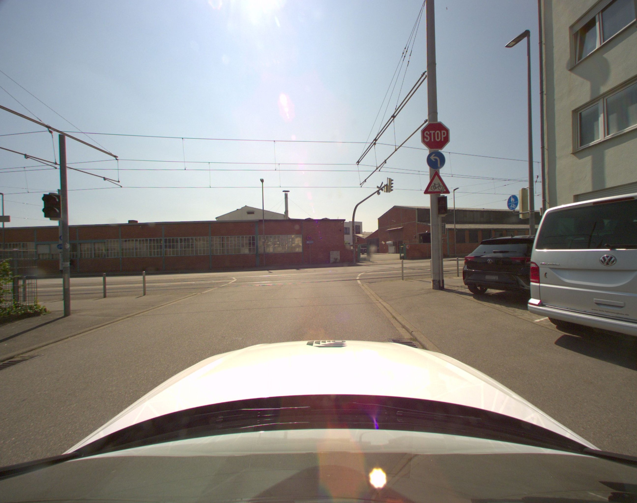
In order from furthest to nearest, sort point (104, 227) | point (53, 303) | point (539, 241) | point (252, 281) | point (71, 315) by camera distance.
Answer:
point (104, 227) > point (252, 281) > point (53, 303) > point (71, 315) > point (539, 241)

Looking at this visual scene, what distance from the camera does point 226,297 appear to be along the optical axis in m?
7.61

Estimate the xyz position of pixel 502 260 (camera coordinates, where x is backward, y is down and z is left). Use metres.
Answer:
(-5.39, 0.24, -4.06)

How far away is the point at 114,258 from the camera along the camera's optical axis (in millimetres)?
26308

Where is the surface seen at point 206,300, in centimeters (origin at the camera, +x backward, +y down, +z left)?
(-715, 148, 351)

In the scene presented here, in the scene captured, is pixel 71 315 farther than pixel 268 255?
No

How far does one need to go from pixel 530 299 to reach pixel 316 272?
12001 mm

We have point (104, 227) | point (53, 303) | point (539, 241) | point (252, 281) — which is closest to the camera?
point (539, 241)

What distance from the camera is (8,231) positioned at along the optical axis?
89.0ft

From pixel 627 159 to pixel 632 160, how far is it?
0.13 meters

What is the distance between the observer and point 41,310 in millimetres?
5602

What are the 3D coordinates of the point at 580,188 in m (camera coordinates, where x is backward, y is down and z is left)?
(-7.67, -1.96, -8.28)

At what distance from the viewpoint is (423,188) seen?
7.33m

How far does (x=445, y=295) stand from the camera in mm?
6369

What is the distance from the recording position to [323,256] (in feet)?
91.7

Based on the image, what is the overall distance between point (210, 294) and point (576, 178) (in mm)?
12667

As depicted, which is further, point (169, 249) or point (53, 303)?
point (169, 249)

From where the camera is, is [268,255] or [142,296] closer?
[142,296]

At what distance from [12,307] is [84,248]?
29.2 metres

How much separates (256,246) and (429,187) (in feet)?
71.7

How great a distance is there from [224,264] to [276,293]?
20.6m

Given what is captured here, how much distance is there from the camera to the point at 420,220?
38.5m

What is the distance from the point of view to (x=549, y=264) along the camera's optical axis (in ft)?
11.2
